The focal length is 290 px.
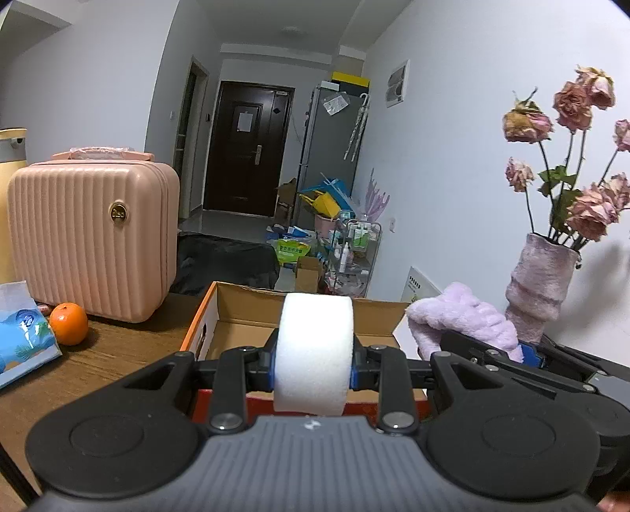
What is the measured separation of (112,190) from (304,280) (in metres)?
1.847

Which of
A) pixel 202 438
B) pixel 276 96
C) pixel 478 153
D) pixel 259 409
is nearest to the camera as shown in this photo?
pixel 202 438

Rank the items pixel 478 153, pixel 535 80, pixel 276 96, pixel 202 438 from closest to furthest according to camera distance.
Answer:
pixel 202 438, pixel 535 80, pixel 478 153, pixel 276 96

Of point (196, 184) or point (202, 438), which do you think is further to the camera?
point (196, 184)

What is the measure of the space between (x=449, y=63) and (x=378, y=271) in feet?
4.610

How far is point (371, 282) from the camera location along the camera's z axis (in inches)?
81.38

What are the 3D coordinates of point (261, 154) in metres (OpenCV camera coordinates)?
(-0.811, -1.695, 4.349)

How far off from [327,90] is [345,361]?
3.006 m

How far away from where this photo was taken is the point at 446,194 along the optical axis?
1.236 m

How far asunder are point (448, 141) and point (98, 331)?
1.476m

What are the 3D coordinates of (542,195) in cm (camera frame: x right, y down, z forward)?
(67.1, -19.7, 65.5)

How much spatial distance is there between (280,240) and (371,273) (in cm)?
101.4

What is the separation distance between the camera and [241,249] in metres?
1.186

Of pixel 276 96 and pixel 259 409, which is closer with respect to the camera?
pixel 259 409

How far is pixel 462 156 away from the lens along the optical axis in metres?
1.112

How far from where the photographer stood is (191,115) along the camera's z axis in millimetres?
3358

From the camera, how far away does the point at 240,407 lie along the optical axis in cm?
6.6

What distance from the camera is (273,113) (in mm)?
4127

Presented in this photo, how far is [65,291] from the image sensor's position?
0.334 metres

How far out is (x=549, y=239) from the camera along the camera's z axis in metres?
0.417

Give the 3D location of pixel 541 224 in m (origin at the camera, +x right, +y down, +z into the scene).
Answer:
(0.661, -0.112, 0.659)

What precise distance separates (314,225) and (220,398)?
2886 mm

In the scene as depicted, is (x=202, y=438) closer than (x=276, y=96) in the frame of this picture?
Yes
